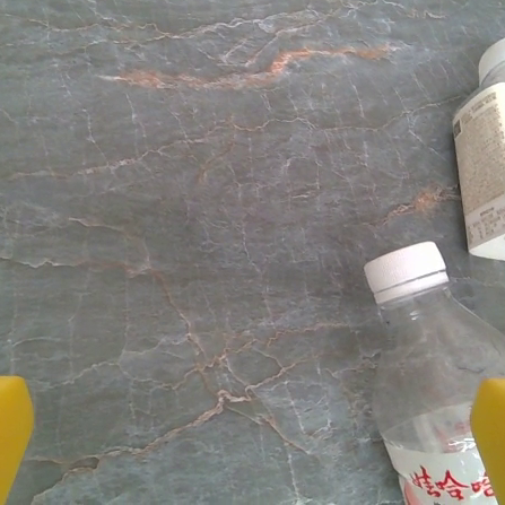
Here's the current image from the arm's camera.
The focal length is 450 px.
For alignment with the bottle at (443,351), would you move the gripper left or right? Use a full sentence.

In the photo, the bottle at (443,351) is found to the right of the gripper.

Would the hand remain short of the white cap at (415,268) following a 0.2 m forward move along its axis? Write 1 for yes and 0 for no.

0

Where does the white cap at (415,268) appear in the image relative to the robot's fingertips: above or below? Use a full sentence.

In the image, the white cap at (415,268) is above the robot's fingertips.

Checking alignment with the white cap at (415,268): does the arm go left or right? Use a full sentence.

With respect to the fingers, the white cap at (415,268) is located on the right.

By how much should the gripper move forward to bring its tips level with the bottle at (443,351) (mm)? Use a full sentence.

Along where the gripper points, the separation between its tips and the bottle at (443,351) is 64 mm.

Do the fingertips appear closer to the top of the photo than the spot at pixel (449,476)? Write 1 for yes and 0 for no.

1.

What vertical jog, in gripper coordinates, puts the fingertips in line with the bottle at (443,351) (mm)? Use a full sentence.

For the arm to point straight at the bottle at (443,351), its up/down shift in the gripper's frame is 41 mm down.

